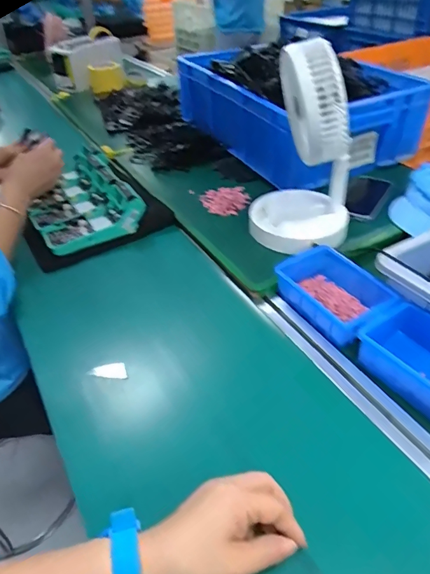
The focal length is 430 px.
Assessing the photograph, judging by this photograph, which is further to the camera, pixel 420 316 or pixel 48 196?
pixel 48 196

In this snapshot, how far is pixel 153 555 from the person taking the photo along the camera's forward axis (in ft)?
1.086

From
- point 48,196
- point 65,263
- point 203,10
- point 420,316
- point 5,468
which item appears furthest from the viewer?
point 203,10

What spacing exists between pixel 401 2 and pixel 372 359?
1.338 meters

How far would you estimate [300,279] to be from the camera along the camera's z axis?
2.068 ft

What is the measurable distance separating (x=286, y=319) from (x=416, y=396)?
7.45 inches

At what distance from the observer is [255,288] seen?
0.609 metres

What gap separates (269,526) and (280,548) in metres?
0.019

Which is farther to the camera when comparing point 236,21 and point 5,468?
point 236,21

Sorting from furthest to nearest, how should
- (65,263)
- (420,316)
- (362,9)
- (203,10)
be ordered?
(203,10)
(362,9)
(65,263)
(420,316)

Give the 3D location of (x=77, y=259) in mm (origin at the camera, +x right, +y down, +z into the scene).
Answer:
(-221, -44, 695)

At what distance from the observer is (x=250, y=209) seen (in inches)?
28.17

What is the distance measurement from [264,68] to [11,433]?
2.461 ft

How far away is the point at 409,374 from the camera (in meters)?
0.465

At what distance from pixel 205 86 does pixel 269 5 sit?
126.2cm

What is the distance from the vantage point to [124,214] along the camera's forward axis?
0.682m

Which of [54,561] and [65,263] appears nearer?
[54,561]

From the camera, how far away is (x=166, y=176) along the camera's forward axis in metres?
0.875

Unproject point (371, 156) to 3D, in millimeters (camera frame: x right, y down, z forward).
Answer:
(290, -243, 805)

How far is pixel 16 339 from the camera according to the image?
66.2 cm

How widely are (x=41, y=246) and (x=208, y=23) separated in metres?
1.530

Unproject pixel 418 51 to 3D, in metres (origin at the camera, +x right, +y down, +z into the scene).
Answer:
(0.615, -0.709, 1.308)

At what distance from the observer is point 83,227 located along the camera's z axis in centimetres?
72.2
